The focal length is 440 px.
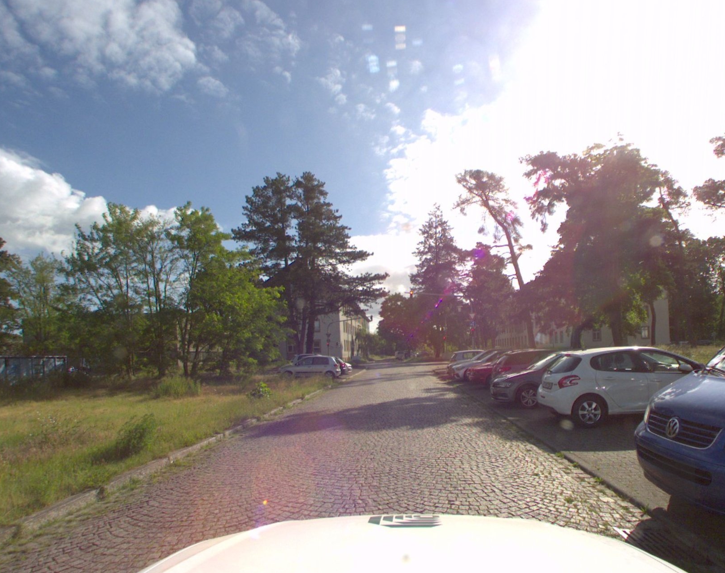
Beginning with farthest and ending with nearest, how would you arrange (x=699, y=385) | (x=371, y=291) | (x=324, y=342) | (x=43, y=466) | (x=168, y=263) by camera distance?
(x=324, y=342) → (x=371, y=291) → (x=168, y=263) → (x=43, y=466) → (x=699, y=385)

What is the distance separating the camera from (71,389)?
21.0 meters

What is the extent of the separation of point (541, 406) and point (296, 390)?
10.9 m

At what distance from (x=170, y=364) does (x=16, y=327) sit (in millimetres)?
35949

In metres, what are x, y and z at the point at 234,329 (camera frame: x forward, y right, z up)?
(23.92, -6.78, -2.33)

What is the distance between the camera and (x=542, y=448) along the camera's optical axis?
252 inches

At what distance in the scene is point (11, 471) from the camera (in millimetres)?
5577

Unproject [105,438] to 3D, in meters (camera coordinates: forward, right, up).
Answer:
(7.56, -4.38, -2.58)

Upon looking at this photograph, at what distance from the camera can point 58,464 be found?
20.0ft

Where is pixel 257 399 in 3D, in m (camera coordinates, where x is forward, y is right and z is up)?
(12.83, -3.07, -3.30)

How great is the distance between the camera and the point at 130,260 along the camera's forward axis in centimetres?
2742

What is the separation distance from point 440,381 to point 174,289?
57.4 feet

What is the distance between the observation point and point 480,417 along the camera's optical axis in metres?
9.65

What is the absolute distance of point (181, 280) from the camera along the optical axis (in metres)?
27.3

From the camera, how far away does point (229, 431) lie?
9134mm

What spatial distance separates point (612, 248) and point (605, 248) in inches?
22.0

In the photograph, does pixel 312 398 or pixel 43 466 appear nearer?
pixel 43 466

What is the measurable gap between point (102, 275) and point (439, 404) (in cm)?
2006

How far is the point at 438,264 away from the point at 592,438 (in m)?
59.9

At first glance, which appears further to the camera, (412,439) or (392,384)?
(392,384)

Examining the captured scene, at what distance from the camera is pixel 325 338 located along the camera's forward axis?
7544cm

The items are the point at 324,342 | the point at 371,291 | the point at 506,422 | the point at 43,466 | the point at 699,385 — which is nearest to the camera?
the point at 699,385

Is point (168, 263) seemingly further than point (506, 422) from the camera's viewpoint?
Yes
